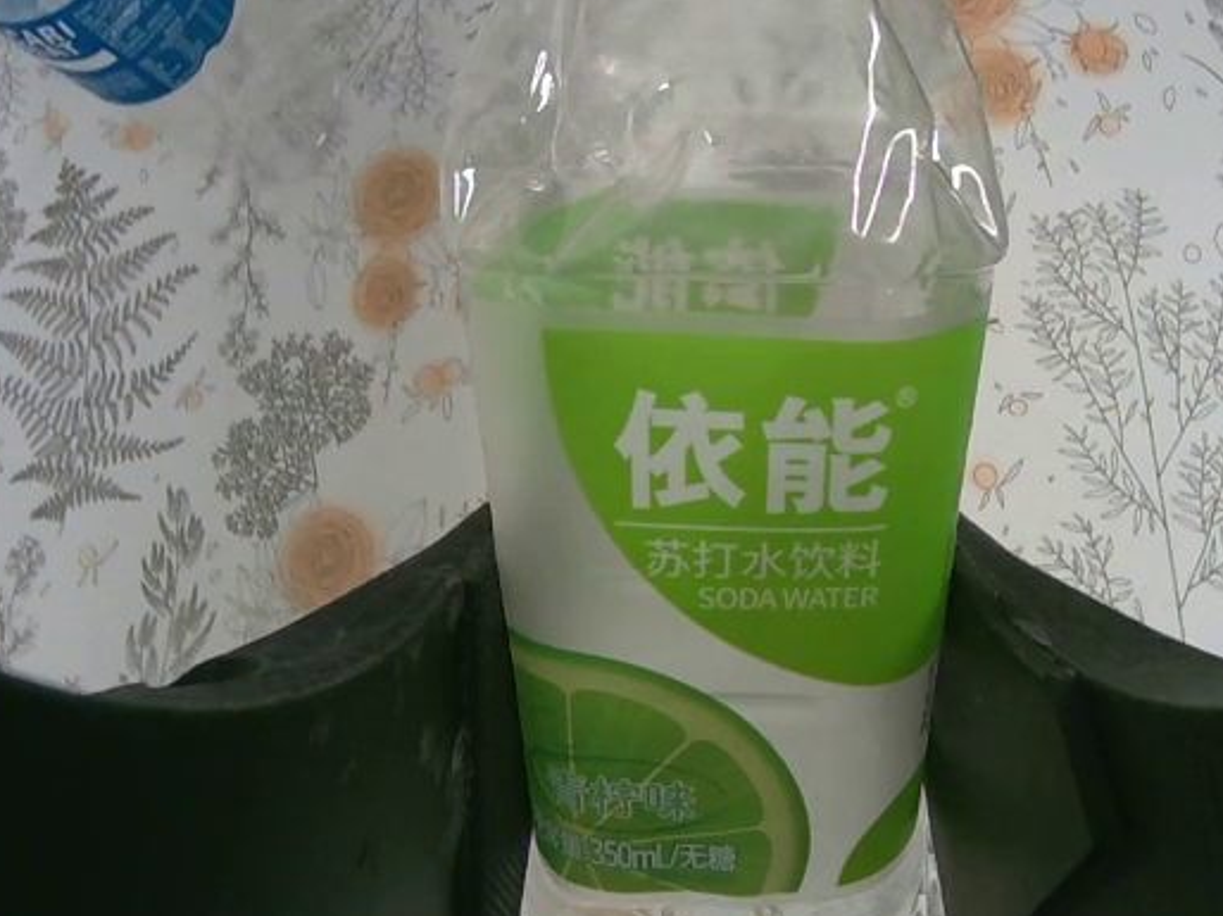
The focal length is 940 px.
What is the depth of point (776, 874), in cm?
10.9
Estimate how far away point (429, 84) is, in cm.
38.6
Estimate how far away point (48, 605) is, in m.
0.366
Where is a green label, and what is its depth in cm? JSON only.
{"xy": [772, 479], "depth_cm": 8.8}
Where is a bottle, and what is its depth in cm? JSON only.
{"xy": [724, 210], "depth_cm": 8.5}
